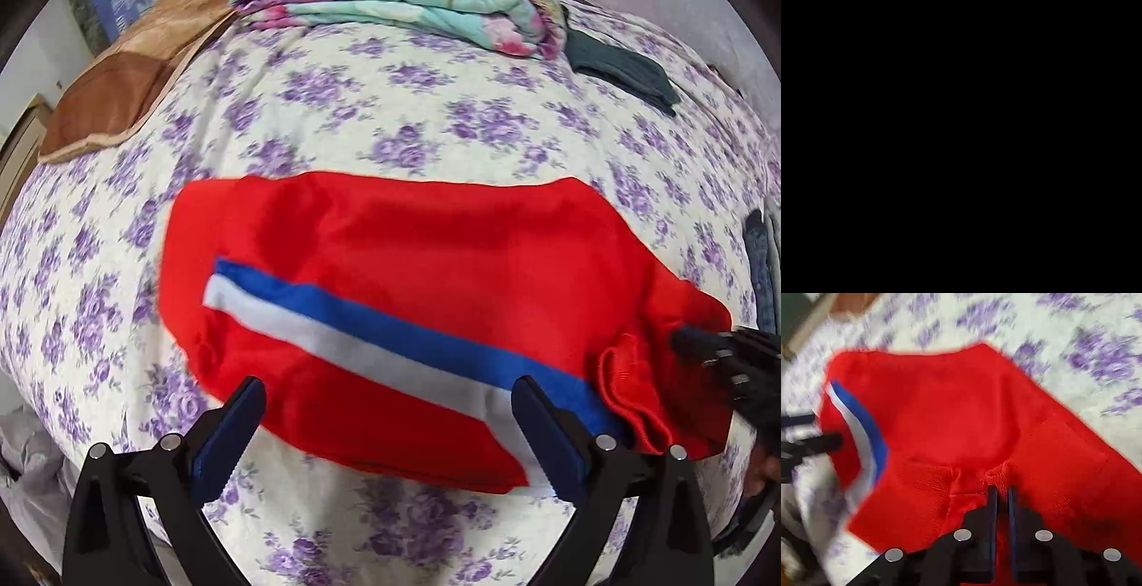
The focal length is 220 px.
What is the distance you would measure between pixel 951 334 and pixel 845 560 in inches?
11.13

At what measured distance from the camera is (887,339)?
0.326 m

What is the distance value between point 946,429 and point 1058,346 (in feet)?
0.404

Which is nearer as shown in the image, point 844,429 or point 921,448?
point 921,448

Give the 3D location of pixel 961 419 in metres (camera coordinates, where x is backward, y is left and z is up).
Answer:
(-0.181, 0.000, 0.017)

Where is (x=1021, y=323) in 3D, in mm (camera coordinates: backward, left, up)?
(-196, -56, 117)

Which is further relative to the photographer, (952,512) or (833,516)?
(833,516)

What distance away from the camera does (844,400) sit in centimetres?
26.6

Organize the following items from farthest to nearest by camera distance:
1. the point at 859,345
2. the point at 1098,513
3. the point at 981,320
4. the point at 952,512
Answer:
the point at 859,345
the point at 981,320
the point at 952,512
the point at 1098,513

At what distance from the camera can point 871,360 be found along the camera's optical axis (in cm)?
26.4

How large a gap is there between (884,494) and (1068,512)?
13.7cm

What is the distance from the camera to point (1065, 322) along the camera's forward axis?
176 mm

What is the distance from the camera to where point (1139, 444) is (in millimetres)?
117

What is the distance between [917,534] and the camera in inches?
5.94

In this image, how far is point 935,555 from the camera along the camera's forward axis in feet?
0.226

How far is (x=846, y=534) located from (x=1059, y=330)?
299 mm

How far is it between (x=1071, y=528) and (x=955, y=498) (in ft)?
0.266

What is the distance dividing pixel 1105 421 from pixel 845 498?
10.43 inches

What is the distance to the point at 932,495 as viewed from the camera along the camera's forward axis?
0.523 ft

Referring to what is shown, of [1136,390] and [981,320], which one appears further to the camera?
[981,320]

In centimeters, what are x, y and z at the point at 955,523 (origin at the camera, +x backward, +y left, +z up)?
(-14.5, 0.6, -5.8)

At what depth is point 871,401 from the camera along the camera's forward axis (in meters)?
0.243

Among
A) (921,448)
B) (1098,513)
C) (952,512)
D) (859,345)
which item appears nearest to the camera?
(1098,513)
